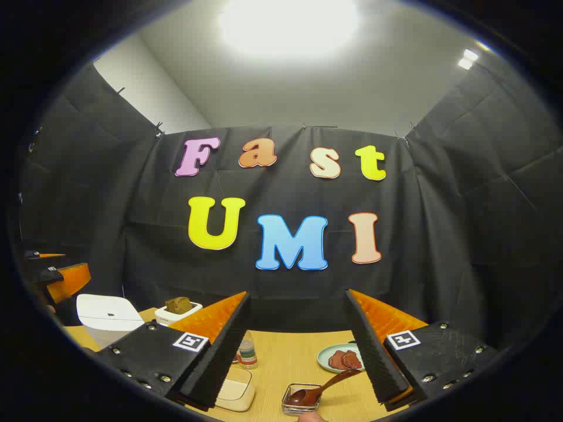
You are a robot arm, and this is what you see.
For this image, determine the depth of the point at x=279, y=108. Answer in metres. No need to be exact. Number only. 2.37
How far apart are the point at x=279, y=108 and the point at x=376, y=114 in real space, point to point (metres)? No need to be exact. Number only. 1.38
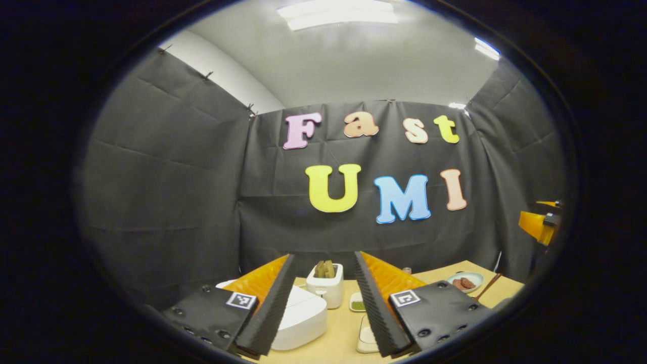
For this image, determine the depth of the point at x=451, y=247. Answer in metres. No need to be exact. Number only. 0.69
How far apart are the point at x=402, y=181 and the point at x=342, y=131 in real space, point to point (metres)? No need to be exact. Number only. 0.57
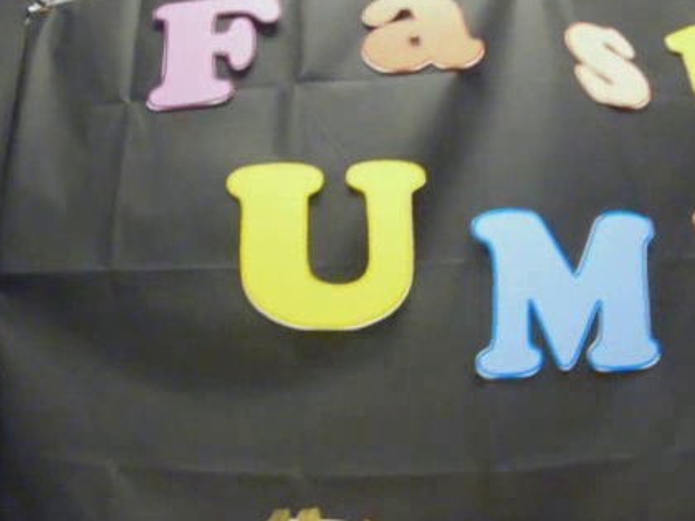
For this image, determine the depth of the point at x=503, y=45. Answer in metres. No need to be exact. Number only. 0.98
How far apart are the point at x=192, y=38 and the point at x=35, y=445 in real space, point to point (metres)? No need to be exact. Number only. 1.06
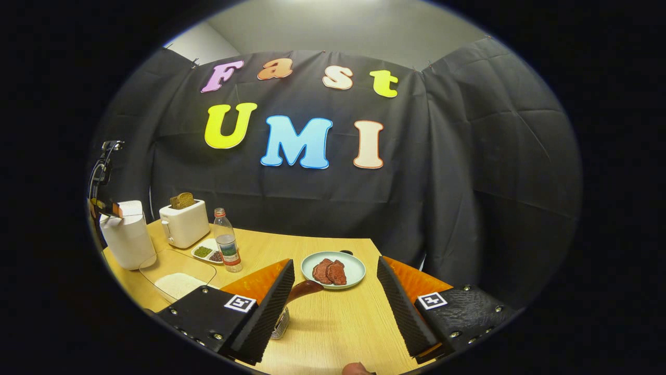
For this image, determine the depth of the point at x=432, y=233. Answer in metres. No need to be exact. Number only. 0.68
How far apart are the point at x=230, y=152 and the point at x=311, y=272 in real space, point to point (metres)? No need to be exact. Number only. 0.79
